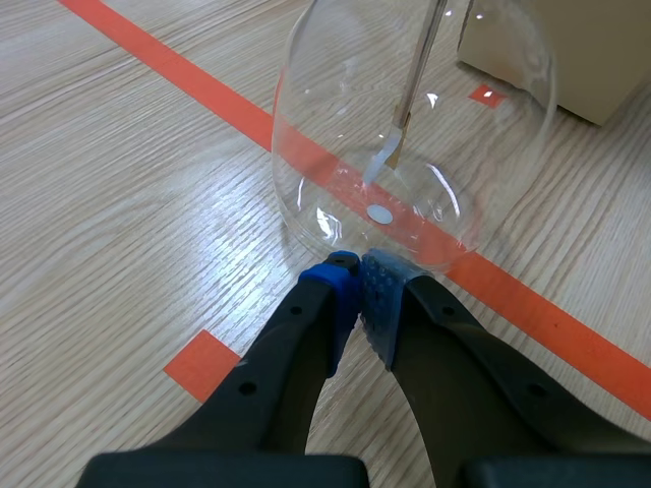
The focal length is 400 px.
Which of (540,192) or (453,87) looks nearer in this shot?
(540,192)

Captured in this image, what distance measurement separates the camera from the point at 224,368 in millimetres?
144

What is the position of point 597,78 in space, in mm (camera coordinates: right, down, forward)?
(144, -93, 212)

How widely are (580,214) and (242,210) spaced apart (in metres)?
0.161

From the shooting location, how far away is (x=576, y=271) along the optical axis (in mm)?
174

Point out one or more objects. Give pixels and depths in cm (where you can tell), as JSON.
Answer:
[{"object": "small orange-red tape square", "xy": [202, 365], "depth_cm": 14.4}, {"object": "tan cardboard box", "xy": [576, 50], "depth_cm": 21.0}, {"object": "clear round-bellied glass flask", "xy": [489, 153]}, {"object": "small pale strip", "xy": [380, 160], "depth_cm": 20.1}, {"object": "pale wood-grain tabletop", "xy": [122, 194], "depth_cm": 18.2}, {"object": "thin metal rod", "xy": [427, 46], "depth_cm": 12.1}]

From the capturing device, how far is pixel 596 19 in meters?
0.196

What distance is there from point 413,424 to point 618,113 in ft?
0.736

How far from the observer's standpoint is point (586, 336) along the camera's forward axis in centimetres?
15.8

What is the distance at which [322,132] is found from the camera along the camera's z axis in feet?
0.685

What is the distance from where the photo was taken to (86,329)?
149 millimetres

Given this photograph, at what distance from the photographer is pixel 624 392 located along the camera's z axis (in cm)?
14.7

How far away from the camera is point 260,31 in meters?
0.258

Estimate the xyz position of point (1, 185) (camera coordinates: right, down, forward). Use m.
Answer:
(-0.150, -0.031, 0.182)

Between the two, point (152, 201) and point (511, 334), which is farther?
point (152, 201)

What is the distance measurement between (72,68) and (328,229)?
7.19 inches

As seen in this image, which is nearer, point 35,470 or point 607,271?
point 35,470

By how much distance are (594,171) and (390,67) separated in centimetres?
12.9
